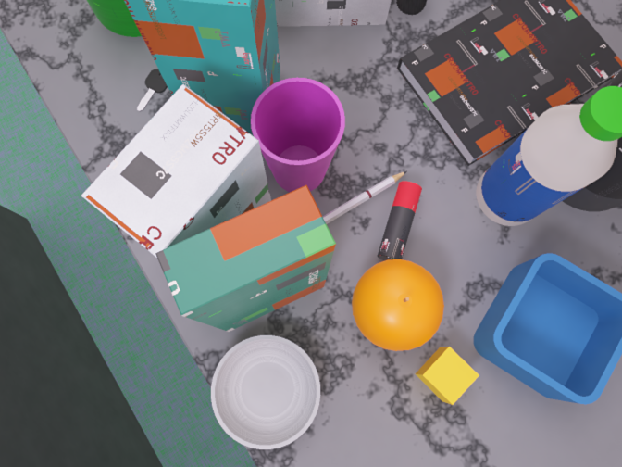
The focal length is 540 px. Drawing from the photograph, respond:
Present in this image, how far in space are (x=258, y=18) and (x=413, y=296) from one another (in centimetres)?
22.3

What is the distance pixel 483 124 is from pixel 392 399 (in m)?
0.254

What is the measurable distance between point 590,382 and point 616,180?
156mm

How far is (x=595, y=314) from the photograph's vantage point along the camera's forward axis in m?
0.464

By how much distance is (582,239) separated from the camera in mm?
482

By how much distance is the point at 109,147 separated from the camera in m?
0.496

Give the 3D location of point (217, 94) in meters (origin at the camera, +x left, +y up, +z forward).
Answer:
(0.073, 0.108, 0.414)

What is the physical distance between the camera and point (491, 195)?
18.00 inches

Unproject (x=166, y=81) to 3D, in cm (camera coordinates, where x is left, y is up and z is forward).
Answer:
(10.9, 11.5, 40.2)

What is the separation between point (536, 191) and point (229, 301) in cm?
24.0

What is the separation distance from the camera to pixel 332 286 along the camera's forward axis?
46.9cm

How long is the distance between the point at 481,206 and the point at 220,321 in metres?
0.256

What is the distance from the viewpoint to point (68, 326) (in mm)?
1034

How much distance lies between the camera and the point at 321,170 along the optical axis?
16.76 inches

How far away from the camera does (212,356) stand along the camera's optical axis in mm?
455

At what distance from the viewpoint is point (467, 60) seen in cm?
49.9

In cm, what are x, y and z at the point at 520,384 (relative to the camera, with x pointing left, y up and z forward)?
(-17.5, -12.6, 45.3)
